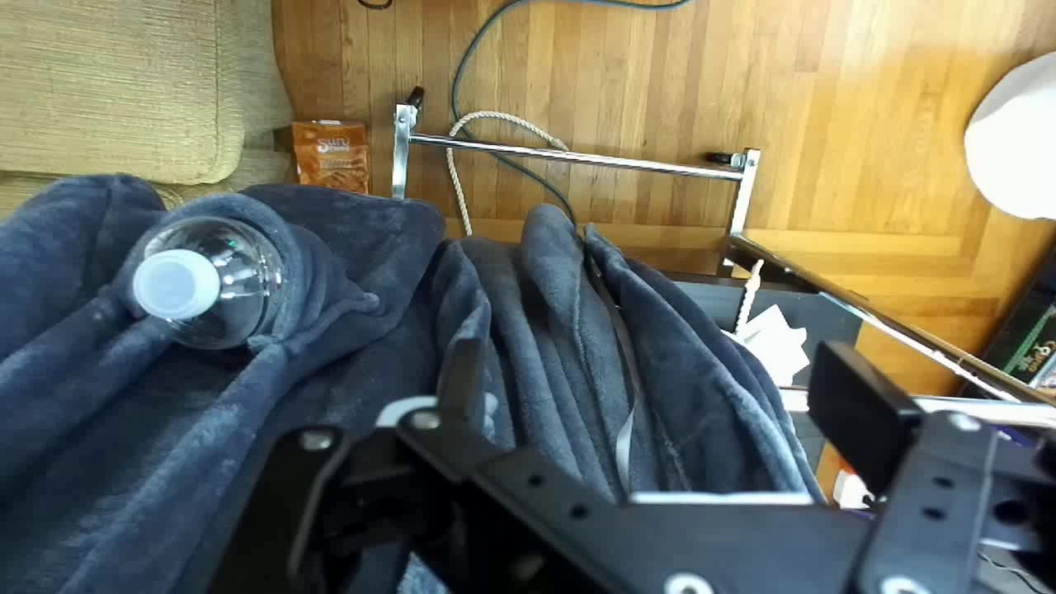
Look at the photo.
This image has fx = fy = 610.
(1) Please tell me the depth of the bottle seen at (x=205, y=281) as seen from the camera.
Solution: Around 252 millimetres
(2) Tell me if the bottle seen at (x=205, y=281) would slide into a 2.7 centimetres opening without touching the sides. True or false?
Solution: False
